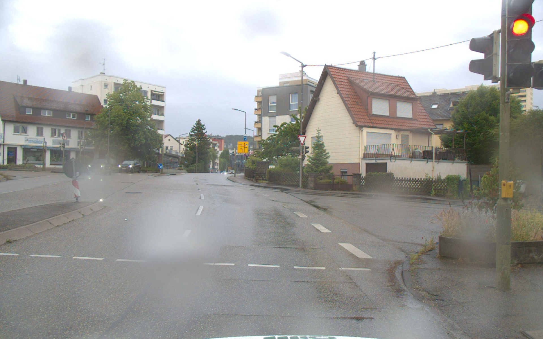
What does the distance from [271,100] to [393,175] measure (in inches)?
1470

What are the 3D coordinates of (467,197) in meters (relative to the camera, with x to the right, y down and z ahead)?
(3.33, 0.50, 7.94)

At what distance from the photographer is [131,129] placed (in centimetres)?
7070

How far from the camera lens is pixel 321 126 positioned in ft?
121

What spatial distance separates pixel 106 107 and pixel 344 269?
235 feet

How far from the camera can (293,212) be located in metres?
15.1

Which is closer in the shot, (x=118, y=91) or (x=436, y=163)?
(x=436, y=163)

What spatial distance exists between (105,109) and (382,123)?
5148 cm

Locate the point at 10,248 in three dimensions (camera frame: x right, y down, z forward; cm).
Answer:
(-456, 134, 784)

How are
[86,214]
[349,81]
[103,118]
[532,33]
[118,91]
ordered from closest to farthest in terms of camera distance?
[532,33], [86,214], [349,81], [103,118], [118,91]

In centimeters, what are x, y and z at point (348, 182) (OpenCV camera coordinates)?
(503, 106, 3195)

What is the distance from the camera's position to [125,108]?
2806 inches

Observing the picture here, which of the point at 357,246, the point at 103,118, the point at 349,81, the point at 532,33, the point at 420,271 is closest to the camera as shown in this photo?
the point at 532,33

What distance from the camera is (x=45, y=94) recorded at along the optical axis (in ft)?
248

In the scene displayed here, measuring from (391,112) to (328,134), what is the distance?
508 cm

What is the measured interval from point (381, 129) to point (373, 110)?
1520 millimetres

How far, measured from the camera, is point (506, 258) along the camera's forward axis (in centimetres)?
550

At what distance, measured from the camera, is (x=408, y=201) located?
68.0 feet

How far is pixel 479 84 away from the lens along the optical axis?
4091 cm

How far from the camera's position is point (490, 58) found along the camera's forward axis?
588 cm

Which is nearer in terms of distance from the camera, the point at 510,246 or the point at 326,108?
the point at 510,246

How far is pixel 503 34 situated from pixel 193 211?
11037mm

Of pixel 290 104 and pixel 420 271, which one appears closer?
pixel 420 271
